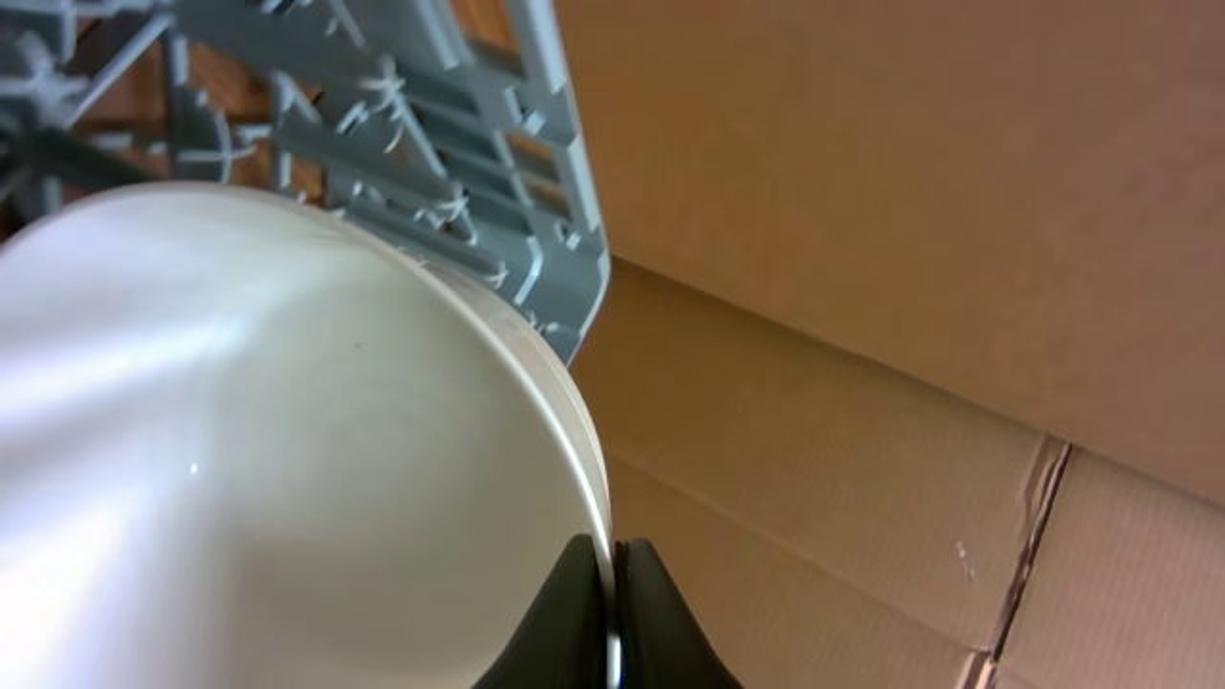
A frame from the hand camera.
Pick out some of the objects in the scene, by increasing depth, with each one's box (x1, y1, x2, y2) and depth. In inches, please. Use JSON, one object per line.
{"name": "brown cardboard box", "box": [557, 0, 1225, 503], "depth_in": 12.5}
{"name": "brown cardboard box", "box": [1001, 452, 1225, 689], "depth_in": 20.2}
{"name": "brown cardboard box", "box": [574, 264, 1064, 689], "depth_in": 21.3}

